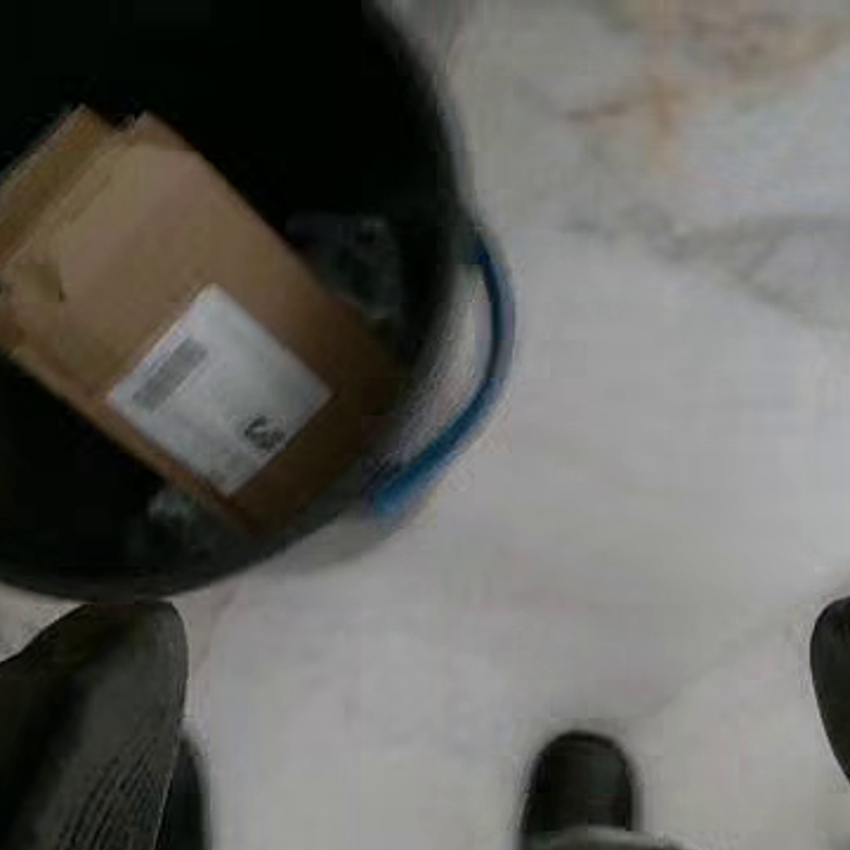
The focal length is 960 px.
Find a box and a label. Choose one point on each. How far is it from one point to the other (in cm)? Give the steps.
Box: at (154, 301), depth ≈ 50.6 cm
Label: at (216, 395), depth ≈ 53.8 cm
Offset in the image plane ≈ 5.3 cm
Depth offset = 53.8 - 50.6 = 3.2 cm
Total distance = √(offset in the image plane² + depth offset²) = √(5.3² + 3.2²) = 6.2 cm
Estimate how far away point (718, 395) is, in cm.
60.2
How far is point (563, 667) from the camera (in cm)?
61.0
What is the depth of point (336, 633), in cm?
63.8
